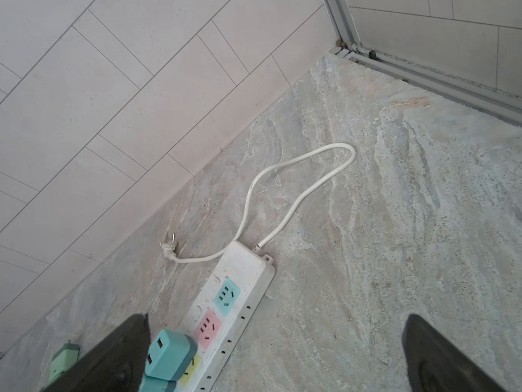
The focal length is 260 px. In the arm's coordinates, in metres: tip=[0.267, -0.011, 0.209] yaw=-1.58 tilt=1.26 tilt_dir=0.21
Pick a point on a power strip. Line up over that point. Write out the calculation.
Power strip: pixel (224, 306)
Going straight down, the gripper lands at: (409, 387)
Error right in the image ≈ -0.199 m
Error up in the image ≈ 0.087 m
Image right, in the arm's axes = (cos(yaw), sin(yaw)) = (cos(-1.58), sin(-1.58)) = (-0.009, -1.000)
Image up, in the arm's axes = (-sin(yaw), cos(yaw)) = (1.000, -0.009)
Move = error right × image right + error up × image up = -0.199 × (-0.009, -1.000) + 0.087 × (1.000, -0.009) = (0.089, 0.198) m
Goal = tip + move = (0.267, -0.011) + (0.089, 0.198) = (0.356, 0.187) m
Length of the move = √(0.089² + 0.198²) = 0.217 m
Lined up to begin with (within 0.02 m)? 0.217 ≥ 0.02, so no
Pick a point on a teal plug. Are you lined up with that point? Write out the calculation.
Teal plug: pixel (172, 349)
Going straight down, the gripper lands at: (409, 387)
Error right in the image ≈ -0.234 m
Error up in the image ≈ 0.037 m
Image right, in the arm's axes = (cos(yaw), sin(yaw)) = (cos(-1.58), sin(-1.58)) = (-0.009, -1.000)
Image up, in the arm's axes = (-sin(yaw), cos(yaw)) = (1.000, -0.009)
Move = error right × image right + error up × image up = -0.234 × (-0.009, -1.000) + 0.037 × (1.000, -0.009) = (0.039, 0.234) m
Goal = tip + move = (0.267, -0.011) + (0.039, 0.234) = (0.306, 0.223) m
Length of the move = √(0.039² + 0.234²) = 0.237 m
Lined up (within 0.02 m)? 0.237 ≥ 0.02, so no
